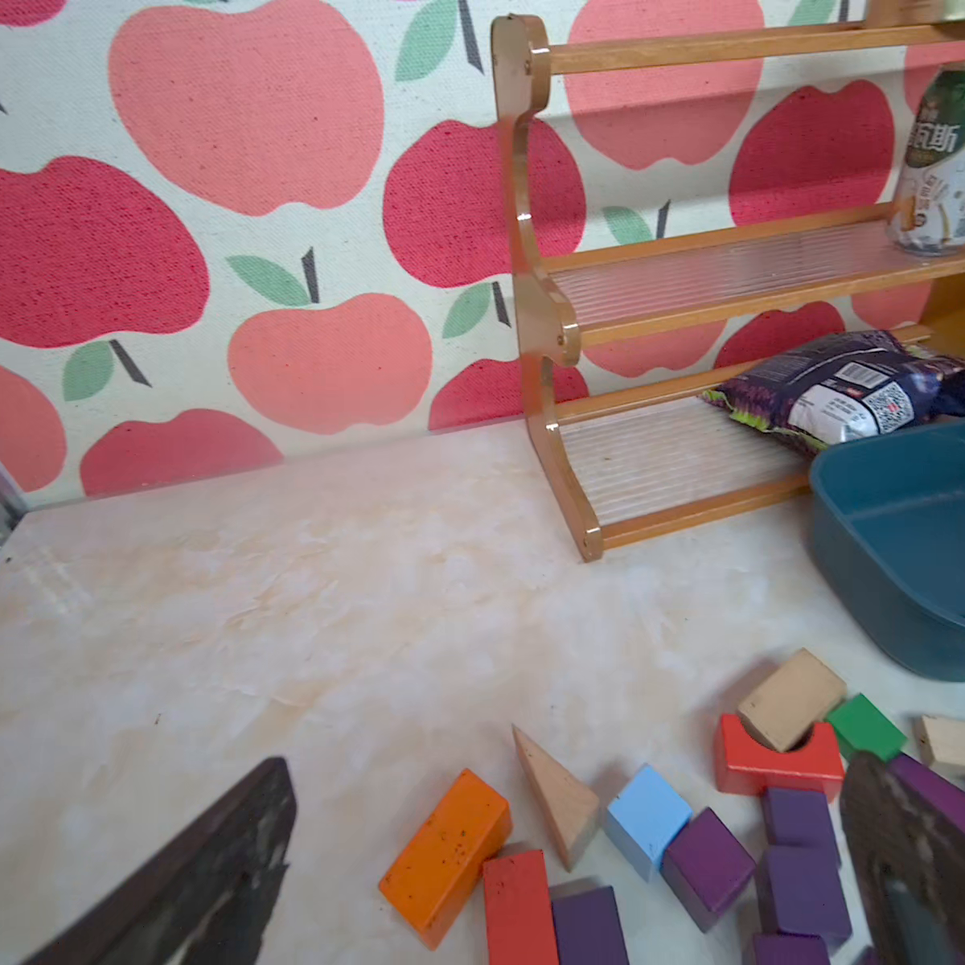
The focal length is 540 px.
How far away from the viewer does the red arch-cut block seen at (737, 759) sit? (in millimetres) About 273 mm
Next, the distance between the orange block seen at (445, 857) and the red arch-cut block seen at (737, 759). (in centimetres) About 14.7 cm
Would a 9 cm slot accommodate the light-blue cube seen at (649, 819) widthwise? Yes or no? Yes
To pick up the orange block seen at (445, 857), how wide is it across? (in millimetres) About 36 mm
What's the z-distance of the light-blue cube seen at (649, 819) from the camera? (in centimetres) About 25.3 cm
